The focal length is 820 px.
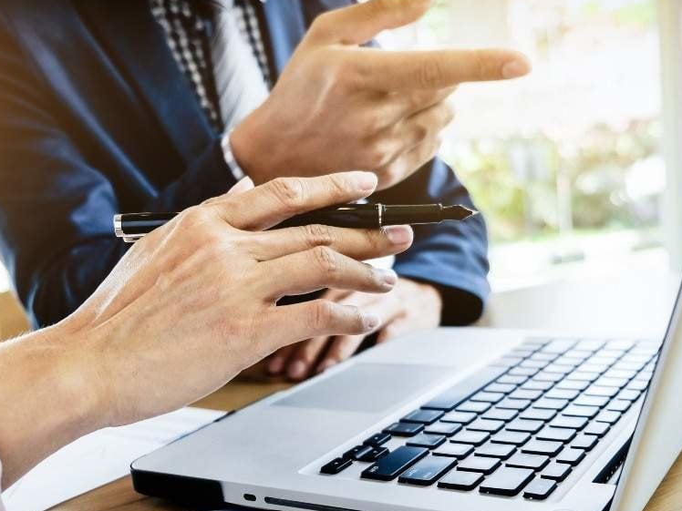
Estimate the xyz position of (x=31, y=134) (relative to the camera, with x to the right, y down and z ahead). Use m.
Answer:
(-0.33, -0.13, 0.84)

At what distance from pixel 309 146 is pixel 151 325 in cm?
37

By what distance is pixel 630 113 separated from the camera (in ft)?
11.2

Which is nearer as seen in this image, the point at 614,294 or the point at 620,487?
the point at 620,487

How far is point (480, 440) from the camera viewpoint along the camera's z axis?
43cm

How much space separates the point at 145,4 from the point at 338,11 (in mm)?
330

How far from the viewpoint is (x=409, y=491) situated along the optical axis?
0.37m

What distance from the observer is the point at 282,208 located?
44cm

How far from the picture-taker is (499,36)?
180 centimetres

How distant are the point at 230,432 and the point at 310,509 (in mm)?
118

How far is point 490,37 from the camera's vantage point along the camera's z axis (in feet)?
5.71

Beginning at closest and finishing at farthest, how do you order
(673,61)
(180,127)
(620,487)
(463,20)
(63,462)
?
(620,487)
(63,462)
(180,127)
(463,20)
(673,61)

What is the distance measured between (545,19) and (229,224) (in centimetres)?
210

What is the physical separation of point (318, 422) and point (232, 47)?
589 millimetres

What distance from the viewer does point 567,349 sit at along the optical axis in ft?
2.17

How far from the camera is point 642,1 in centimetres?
286

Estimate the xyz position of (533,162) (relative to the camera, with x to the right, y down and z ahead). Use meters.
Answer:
(0.75, -0.36, 3.27)

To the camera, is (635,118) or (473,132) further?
(635,118)

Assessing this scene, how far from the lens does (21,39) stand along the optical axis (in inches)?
33.4

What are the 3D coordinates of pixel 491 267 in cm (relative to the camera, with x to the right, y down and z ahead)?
(21, 2, 116)

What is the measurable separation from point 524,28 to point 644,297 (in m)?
1.29

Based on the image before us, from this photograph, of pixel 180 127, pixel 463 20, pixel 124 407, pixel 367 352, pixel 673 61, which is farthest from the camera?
pixel 673 61

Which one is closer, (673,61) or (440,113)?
(440,113)
